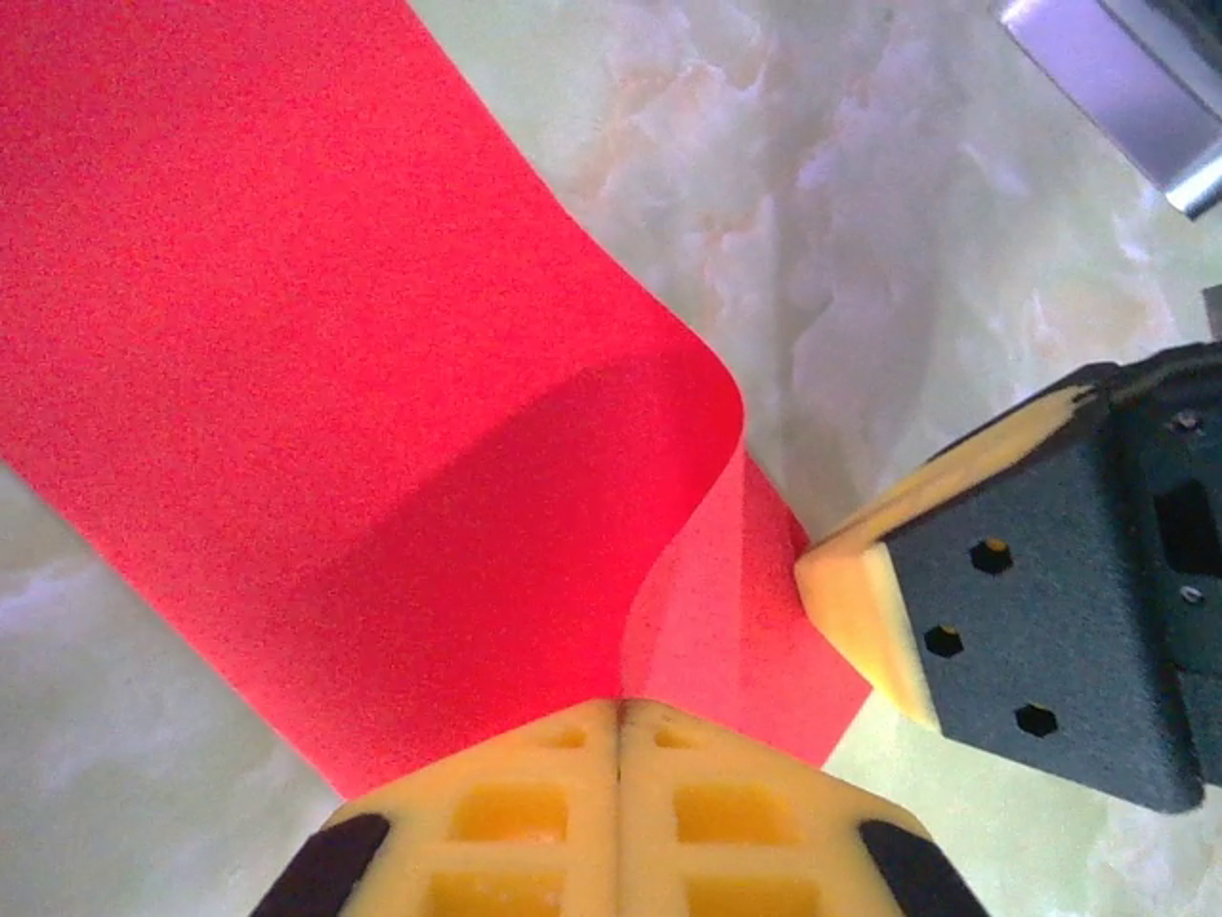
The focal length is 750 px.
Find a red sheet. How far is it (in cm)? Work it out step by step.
Location: (413, 463)
Endpoints: (157, 608), (582, 232)
Size in the image = sqrt((582 - 157)^2 + (608 - 232)^2) = 567 px
True size: about 9.8 cm
Distance from the camera = focal length * true size / size in the image = 750 * 9.8 / 567 = 13.0 cm
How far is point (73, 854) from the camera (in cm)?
10.0
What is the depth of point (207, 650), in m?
0.110
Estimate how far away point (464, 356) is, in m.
0.133
